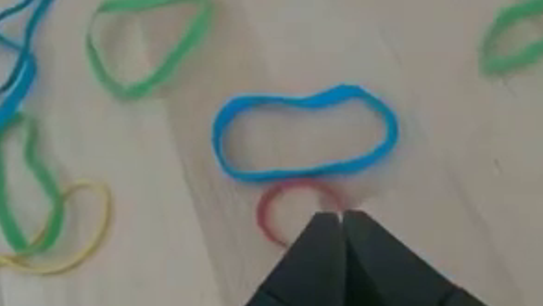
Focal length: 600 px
In the comparison between the spot at pixel (390, 242) and the spot at pixel (102, 88), the closer to the camera is the spot at pixel (390, 242).
In camera coordinates, the spot at pixel (349, 186) has a depth of 21.2 cm.
Given the spot at pixel (50, 69) and the spot at pixel (514, 141), the farther one from the lens is the spot at pixel (50, 69).
The distance of the spot at pixel (514, 141) from the spot at pixel (390, 242) is about 12.4 cm.
In the real scene, the spot at pixel (102, 88) and the spot at pixel (36, 43) are separated by 5.5 cm, point to point.
A straight line from the spot at pixel (50, 69) to the spot at pixel (86, 54) would be 2.0 cm long.
The camera is separated from the spot at pixel (86, 54) by 28.3 cm.
From where the picture was taken, the spot at pixel (36, 43) is about 29.9 cm away.
